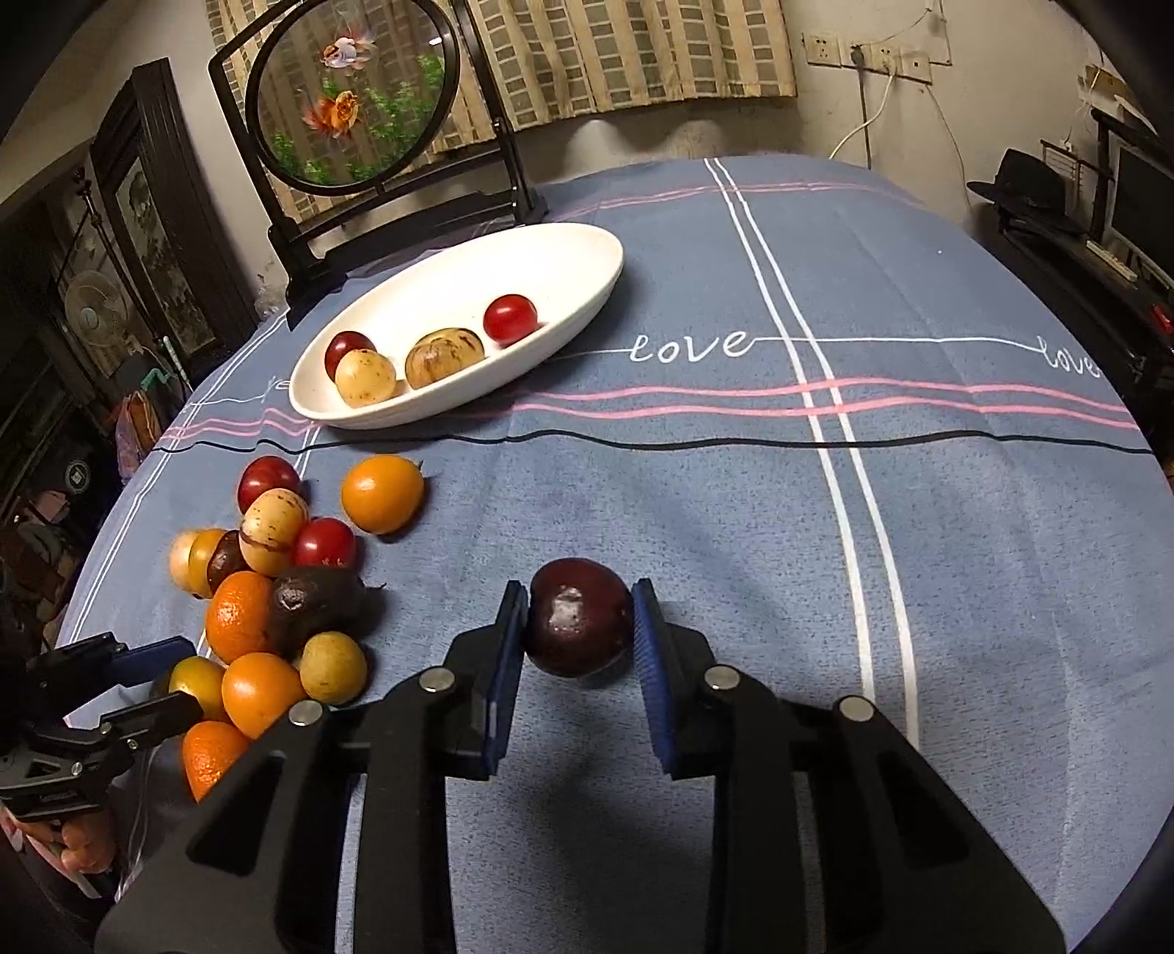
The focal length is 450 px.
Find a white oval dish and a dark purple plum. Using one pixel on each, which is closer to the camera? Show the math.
White oval dish: at (588, 257), depth ≈ 30.0 cm
Dark purple plum: at (580, 617), depth ≈ 11.0 cm
Compare the depths: 11.0 < 30.0
Answer: dark purple plum
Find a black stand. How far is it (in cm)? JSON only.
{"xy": [367, 147], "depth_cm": 38.7}
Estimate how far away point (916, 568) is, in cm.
11.7
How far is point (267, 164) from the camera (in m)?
0.37
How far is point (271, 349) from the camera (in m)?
0.46
